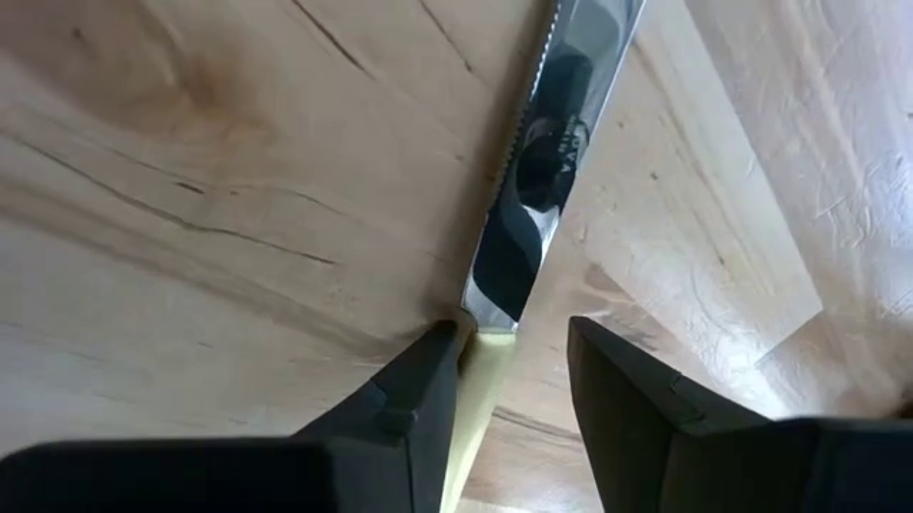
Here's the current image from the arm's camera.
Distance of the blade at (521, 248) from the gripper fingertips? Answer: Roughly 3.4 cm
